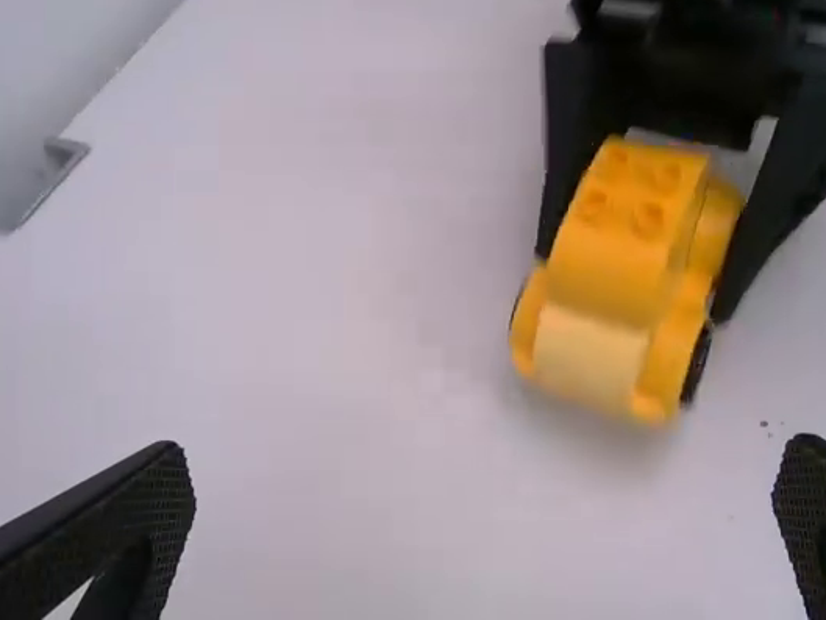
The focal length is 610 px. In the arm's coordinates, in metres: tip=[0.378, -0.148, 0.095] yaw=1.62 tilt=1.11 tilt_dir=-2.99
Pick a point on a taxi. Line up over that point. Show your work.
Taxi: at (620, 280)
Spot straight below the gripper: (561, 589)
Offset right in the image ≈ 0.029 m
Offset up in the image ≈ 0.066 m
Image right, in the arm's axes = (cos(yaw), sin(yaw)) = (cos(1.62), sin(1.62)) = (-0.049, 0.999)
Image up, in the arm's axes = (-sin(yaw), cos(yaw)) = (-0.999, -0.049)
Move = offset right × image right + offset up × image up = 0.029 × (-0.049, 0.999) + 0.066 × (-0.999, -0.049) = (-0.067, 0.026) m
New position = tip + move = (0.378, -0.148) + (-0.067, 0.026) = (0.311, -0.122) m
Length of the move = √((-0.067)² + 0.026²) = 0.072 m
Lined up before moving (within 0.02 m)? 0.072 ≥ 0.02, so no
